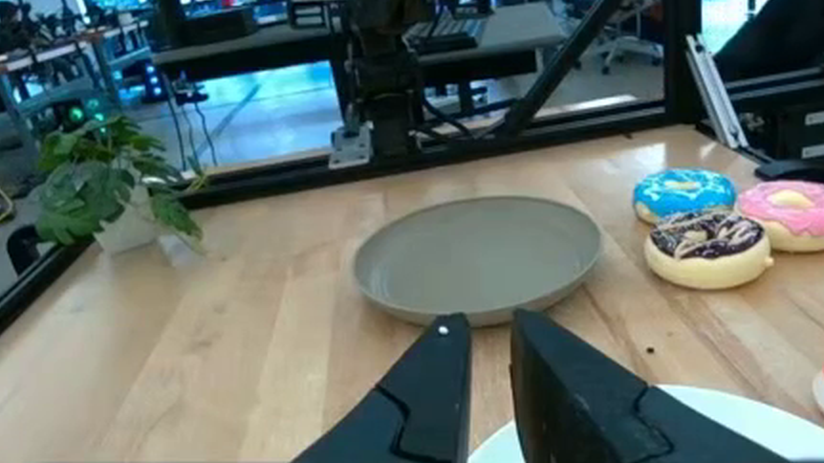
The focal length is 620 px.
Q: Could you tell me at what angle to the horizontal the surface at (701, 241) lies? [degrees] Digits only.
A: 1
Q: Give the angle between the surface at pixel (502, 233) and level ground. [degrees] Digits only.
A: 8
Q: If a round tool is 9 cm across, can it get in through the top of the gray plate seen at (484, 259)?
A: Yep.
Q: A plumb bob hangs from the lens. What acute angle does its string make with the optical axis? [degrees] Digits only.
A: 66
